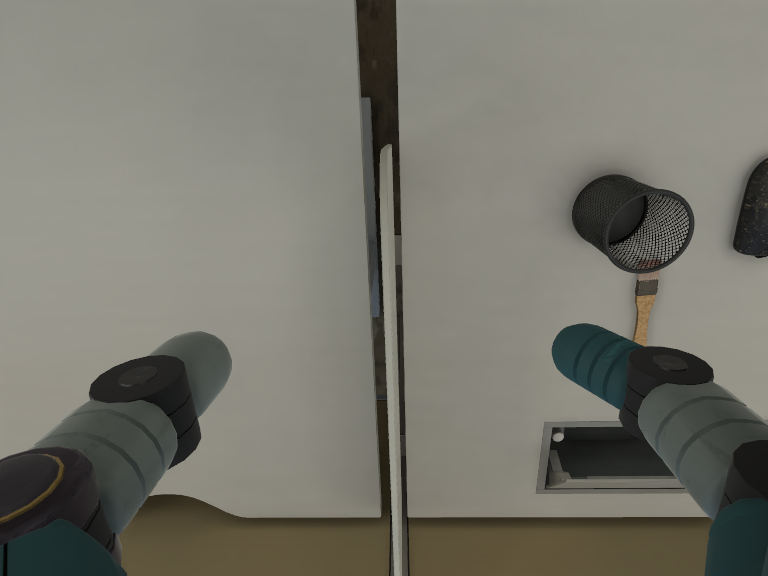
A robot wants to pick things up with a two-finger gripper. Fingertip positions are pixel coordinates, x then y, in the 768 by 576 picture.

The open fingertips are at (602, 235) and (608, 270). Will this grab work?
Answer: No

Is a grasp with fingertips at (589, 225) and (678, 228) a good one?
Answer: Yes

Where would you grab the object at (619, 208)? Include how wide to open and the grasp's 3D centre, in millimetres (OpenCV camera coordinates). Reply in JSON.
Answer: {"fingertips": [[602, 268], [618, 246]], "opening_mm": 27, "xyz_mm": [235, -32, 482]}

